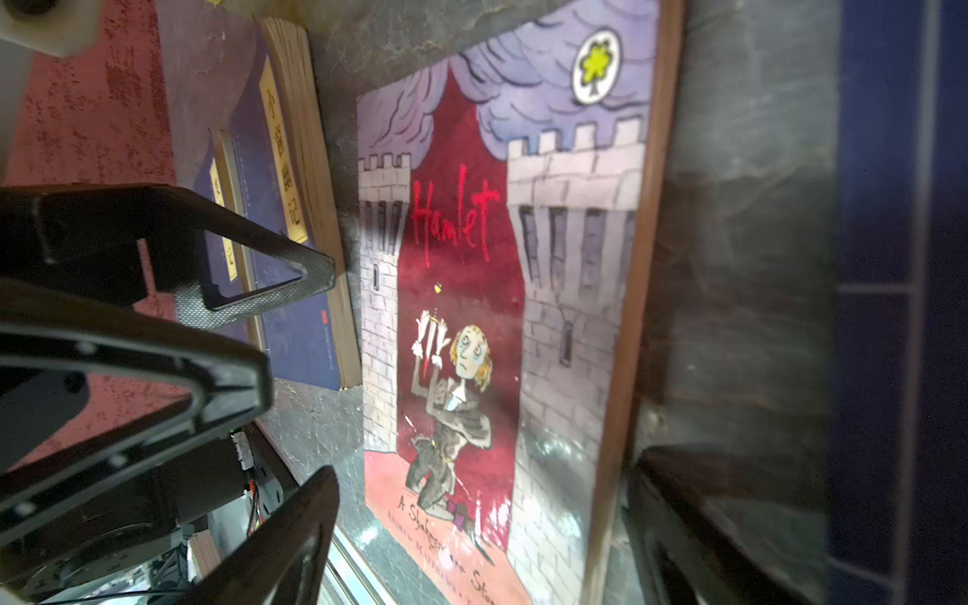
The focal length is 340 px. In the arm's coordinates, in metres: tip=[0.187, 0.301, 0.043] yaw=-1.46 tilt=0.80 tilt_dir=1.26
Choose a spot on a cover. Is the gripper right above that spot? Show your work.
Cover: pixel (497, 313)
Spot straight below the gripper: (518, 453)
Offset right in the image ≈ -0.010 m
Offset up in the image ≈ 0.041 m
Image right, in the arm's axes = (cos(yaw), sin(yaw)) = (cos(-1.46), sin(-1.46)) = (0.111, -0.994)
Image up, in the arm's axes = (-sin(yaw), cos(yaw)) = (0.994, 0.111)
Move = offset right × image right + offset up × image up = -0.010 × (0.111, -0.994) + 0.041 × (0.994, 0.111) = (0.040, 0.014) m
Goal = tip + move = (0.187, 0.301) + (0.040, 0.014) = (0.227, 0.315) m
Distance to move = √(0.040² + 0.014²) = 0.042 m
Lined up (within 0.02 m)? 0.042 ≥ 0.02, so no
